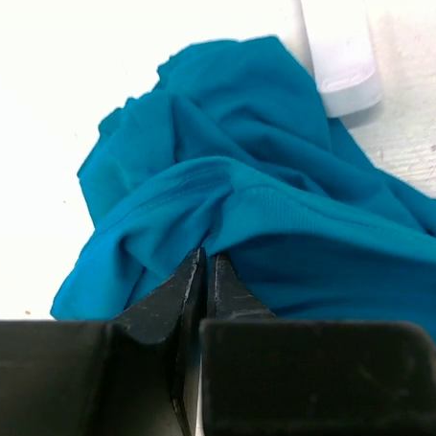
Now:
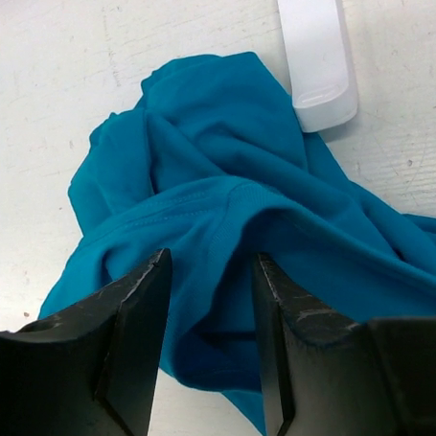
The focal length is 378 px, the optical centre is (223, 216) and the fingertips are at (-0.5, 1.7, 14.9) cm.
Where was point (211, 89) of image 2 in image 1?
[235, 73]
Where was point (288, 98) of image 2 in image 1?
[313, 82]
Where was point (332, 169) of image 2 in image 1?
[356, 155]
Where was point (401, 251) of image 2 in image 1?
[435, 233]
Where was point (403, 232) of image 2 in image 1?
[434, 215]
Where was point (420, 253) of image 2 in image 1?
out of view
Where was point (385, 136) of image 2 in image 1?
[408, 122]
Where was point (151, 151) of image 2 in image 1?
[175, 134]
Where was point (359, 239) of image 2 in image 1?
[391, 220]
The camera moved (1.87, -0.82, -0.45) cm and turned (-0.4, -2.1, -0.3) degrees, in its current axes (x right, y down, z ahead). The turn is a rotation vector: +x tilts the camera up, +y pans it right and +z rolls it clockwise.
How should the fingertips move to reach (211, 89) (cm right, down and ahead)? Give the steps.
Match in image 1: (235, 73)
Lens distortion: small
Without the rotation = (235, 73) rotated by (0.4, 2.1, 0.3) degrees = (250, 70)
Disparity in x = 250 - 211 = 39 px
Pixels from centre = 250 - 223 = 27 px
Depth = (focal length * move right - pixels from centre * move ahead) / disparity = (378 * 1.87 - 27 * (-0.45)) / 39 = (706.86 - (-12.15)) / 39 = 719.01 / 39 = 18.4 cm
Right of the camera = (x - centre x) * depth / focal length = (211 - 223) * 18.4 / 378 = -0.6 cm
Down from the camera = (y - centre y) * depth / focal length = (89 - 216) * 18.4 / 378 = -6.2 cm
Offset = (right, down, depth) - fingertips = (-0.6, -6.2, 18.4) - (-0.5, 1.7, 14.9) = (-0.1, -7.9, 3.5) cm
Between the fingers? no
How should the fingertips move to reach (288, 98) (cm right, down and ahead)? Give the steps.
Match in image 1: (313, 82)
Lens distortion: small
Without the rotation = (313, 82) rotated by (0.4, 2.1, 0.3) degrees = (329, 78)
Disparity in x = 329 - 288 = 41 px
Pixels from centre = 329 - 223 = 106 px
Depth = (focal length * move right - pixels from centre * move ahead) / disparity = (378 * 1.87 - 106 * (-0.45)) / 41 = (706.86 - (-47.7)) / 41 = 754.56 / 41 = 18.4 cm
Right of the camera = (x - centre x) * depth / focal length = (288 - 223) * 18.4 / 378 = 3.2 cm
Down from the camera = (y - centre y) * depth / focal length = (98 - 216) * 18.4 / 378 = -5.7 cm
Offset = (right, down, depth) - fingertips = (3.2, -5.7, 18.4) - (-0.5, 1.7, 14.9) = (3.7, -7.4, 3.5) cm
Between the fingers? no
